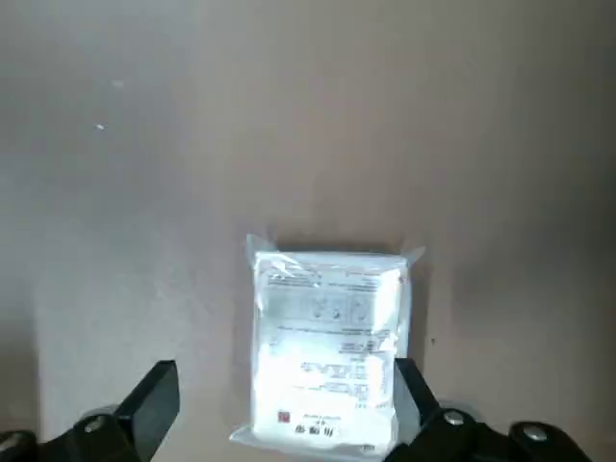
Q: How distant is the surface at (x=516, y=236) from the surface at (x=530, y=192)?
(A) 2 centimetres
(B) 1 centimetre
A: A
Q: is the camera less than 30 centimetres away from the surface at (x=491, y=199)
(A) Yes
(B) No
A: A
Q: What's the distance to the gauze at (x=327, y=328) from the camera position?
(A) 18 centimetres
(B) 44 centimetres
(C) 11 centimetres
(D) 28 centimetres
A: A
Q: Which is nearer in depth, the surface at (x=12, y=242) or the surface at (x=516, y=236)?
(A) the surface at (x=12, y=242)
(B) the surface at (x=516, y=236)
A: B
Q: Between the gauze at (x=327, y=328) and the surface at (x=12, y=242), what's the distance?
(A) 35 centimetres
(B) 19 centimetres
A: B
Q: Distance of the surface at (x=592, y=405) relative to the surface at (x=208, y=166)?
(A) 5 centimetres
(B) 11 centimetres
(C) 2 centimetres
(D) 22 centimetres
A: D
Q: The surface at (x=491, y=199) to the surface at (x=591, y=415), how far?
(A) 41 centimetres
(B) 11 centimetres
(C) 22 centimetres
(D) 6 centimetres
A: B
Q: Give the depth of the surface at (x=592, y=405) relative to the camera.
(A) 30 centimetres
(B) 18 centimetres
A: B
